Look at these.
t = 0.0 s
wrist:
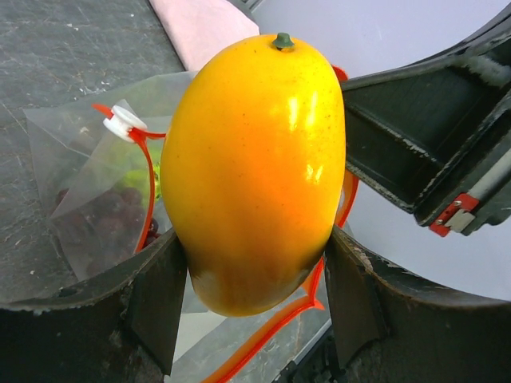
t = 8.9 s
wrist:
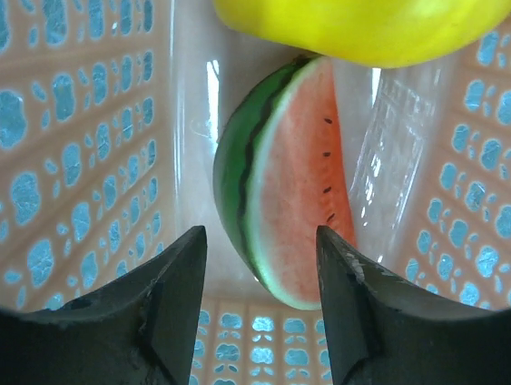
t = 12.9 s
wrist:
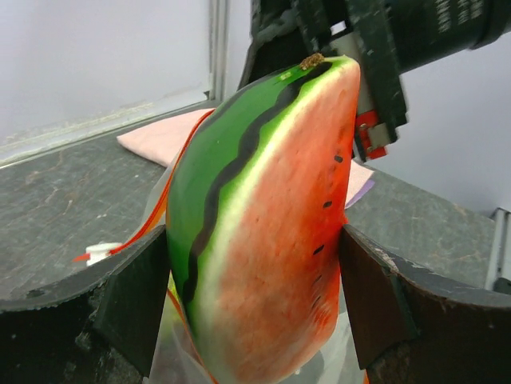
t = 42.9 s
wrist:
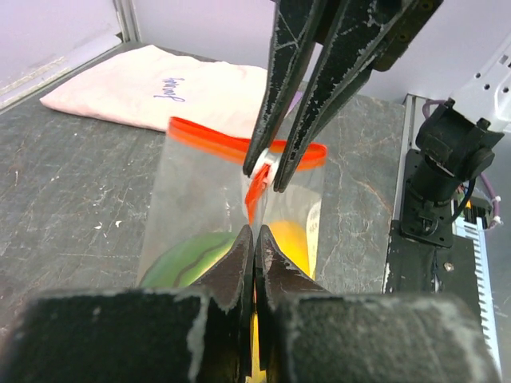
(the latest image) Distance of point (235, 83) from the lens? About 66.0cm
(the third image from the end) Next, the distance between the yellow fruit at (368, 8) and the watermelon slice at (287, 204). About 8.5cm
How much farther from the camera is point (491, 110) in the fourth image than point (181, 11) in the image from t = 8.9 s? 17.0cm
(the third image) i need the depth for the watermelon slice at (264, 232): About 9.1cm
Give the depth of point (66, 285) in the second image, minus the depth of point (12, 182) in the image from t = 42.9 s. -32.9cm
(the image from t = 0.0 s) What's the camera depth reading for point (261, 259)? About 10.5cm
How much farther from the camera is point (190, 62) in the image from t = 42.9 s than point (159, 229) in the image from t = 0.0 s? 38.7cm
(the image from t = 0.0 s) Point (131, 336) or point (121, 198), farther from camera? Point (121, 198)
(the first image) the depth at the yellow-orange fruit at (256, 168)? About 9.0cm
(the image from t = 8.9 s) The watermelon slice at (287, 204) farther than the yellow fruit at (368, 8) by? About 4.1cm
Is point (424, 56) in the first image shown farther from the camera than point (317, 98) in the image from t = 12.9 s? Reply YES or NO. YES
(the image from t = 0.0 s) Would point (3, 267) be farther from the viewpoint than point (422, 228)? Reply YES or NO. NO
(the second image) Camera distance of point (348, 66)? About 19.1cm
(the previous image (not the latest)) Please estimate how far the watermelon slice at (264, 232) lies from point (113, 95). About 70.3cm
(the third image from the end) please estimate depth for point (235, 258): About 25.4cm
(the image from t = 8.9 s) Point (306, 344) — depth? About 23.4cm
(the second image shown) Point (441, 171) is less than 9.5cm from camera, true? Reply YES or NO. NO
